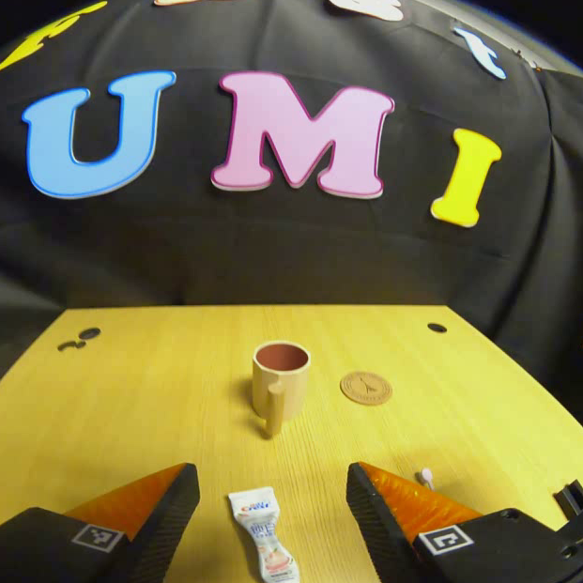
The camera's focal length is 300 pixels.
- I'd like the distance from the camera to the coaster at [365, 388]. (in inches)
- 19.4 in
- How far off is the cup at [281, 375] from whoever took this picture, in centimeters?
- 36.3 cm
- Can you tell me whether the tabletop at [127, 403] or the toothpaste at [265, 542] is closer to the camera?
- the toothpaste
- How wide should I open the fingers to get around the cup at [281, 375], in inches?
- 2.7 in
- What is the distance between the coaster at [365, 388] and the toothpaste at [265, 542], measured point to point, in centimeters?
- 33.6 cm
